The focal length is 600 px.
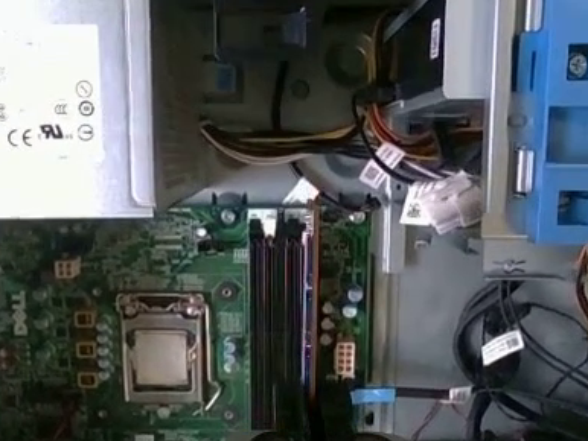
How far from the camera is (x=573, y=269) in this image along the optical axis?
12.00 inches

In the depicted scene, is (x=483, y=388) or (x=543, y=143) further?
(x=483, y=388)

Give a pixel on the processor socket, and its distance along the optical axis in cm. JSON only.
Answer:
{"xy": [159, 361], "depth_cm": 34.2}

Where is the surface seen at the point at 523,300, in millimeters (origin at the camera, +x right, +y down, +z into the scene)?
(137, 48, 365)

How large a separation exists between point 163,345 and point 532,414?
0.721 ft

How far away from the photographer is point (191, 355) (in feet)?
1.12

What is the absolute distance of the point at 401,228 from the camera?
1.141ft

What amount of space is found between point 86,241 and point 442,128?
0.676 feet

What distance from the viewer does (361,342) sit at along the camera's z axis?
0.35m

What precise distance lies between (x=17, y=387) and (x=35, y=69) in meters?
0.23

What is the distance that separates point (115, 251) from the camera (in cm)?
33.9

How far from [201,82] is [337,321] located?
15.5 centimetres

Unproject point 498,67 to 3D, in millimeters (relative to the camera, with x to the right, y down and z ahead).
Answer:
(62, -46, 187)

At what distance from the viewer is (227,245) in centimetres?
34.1

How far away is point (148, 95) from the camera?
19.0cm

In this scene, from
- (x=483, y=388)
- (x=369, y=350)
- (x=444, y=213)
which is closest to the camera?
(x=444, y=213)

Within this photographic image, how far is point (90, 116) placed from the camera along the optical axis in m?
0.19

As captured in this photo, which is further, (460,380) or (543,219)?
(460,380)
